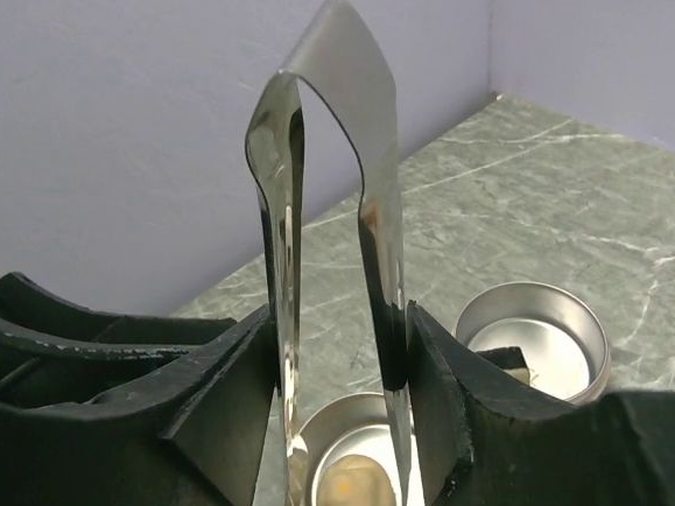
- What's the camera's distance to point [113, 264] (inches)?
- 19.4 inches
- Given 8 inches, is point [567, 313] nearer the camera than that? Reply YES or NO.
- NO
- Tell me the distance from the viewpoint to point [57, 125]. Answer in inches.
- 15.9 inches
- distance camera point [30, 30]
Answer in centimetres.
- 36.5 centimetres
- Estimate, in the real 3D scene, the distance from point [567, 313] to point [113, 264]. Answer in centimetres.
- 44.5 centimetres
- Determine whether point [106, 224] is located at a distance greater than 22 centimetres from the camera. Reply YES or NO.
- YES
